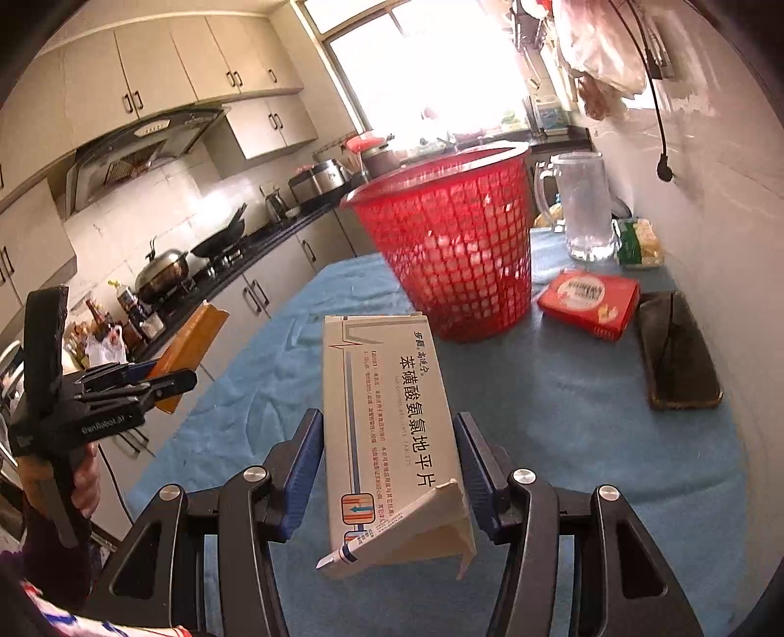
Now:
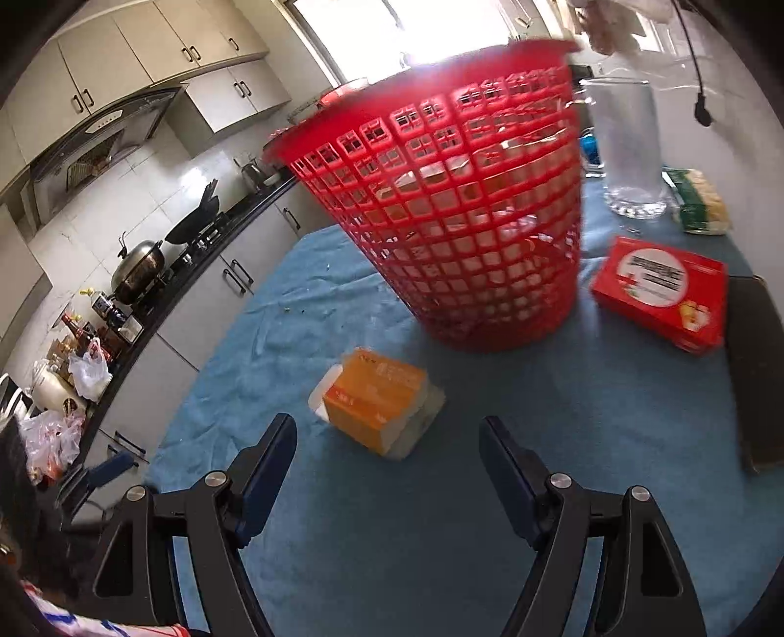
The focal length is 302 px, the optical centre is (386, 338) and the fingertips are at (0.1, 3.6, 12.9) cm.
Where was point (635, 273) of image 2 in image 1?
[569, 290]
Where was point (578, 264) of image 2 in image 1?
[527, 285]
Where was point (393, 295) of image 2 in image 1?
[406, 307]
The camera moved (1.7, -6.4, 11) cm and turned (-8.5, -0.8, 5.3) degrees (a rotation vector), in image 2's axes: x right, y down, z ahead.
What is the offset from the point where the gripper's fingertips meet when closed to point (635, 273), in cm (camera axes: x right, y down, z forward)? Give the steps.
Match in image 1: (569, 290)
Lens distortion: too large to triangulate
Estimated depth ~ 15.8 cm
Right of the camera ~ 17.9 cm
Down from the camera ~ -4.7 cm
Offset = (right, down, depth) - fingertips = (17.9, -4.7, 15.8) - (0.1, 3.6, 12.9) = (17.8, -8.3, 2.9) cm
Between the fingers? no
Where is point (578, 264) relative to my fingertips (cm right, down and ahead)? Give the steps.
Match in image 1: (527, 285)
Lens distortion: too large to triangulate
Estimated depth ~ 17.0 cm
Right of the camera ~ 13.0 cm
Down from the camera ~ -5.0 cm
Offset = (right, down, depth) - fingertips = (13.0, -5.0, 17.0) - (0.1, 3.6, 12.9) = (12.9, -8.6, 4.1) cm
Between the fingers? no
